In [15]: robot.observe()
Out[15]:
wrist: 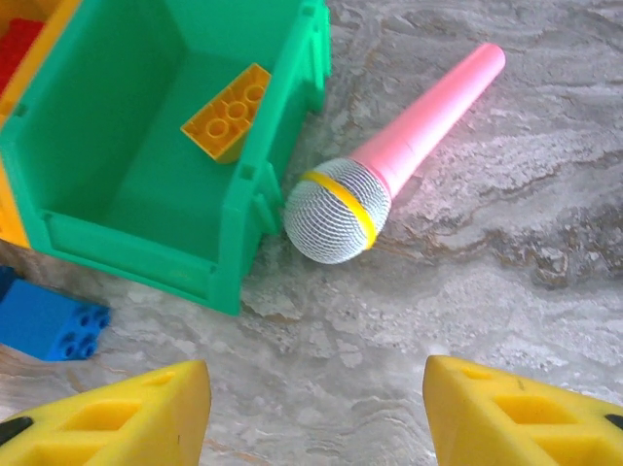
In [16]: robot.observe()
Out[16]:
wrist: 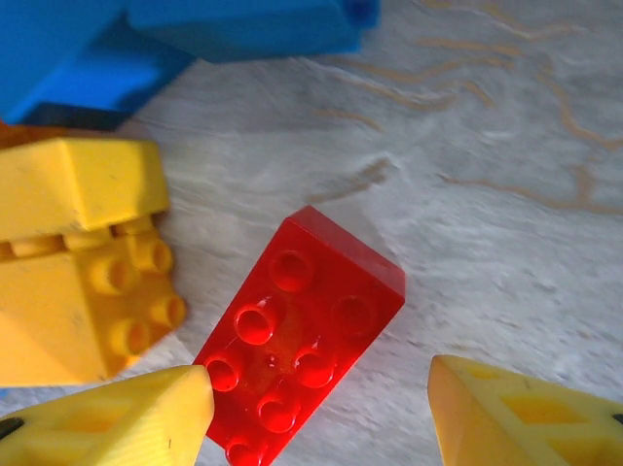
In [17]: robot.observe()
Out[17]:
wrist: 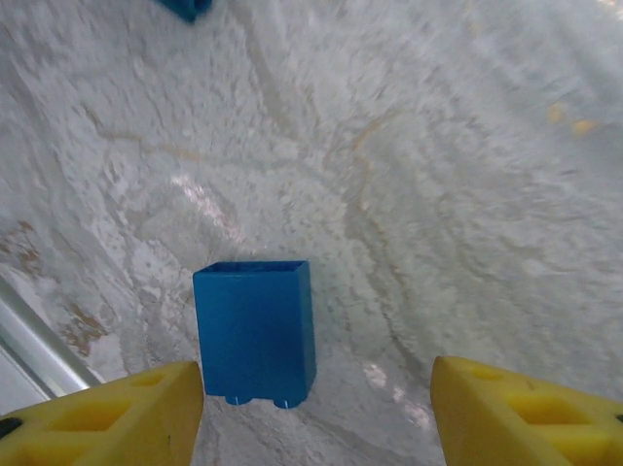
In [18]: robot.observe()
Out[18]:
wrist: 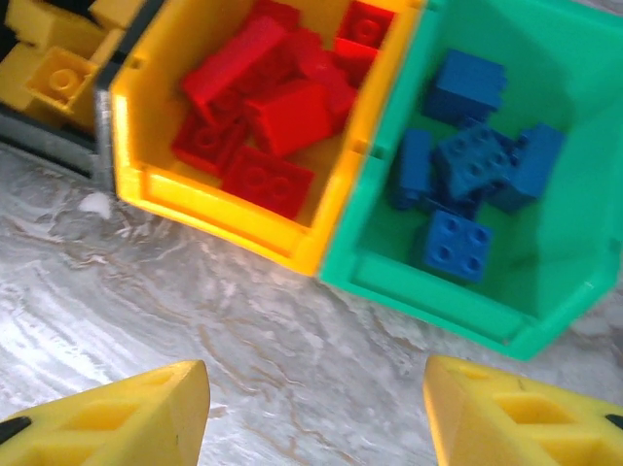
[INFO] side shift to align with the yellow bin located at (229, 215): 45 mm left
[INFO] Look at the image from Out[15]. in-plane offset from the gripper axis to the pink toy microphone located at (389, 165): 40 mm right, 19 mm up
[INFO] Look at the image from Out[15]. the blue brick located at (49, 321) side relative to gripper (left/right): left
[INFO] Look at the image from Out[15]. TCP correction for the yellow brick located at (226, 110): 53 mm left, 42 mm up
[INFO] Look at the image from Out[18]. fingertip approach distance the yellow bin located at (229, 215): 119 mm
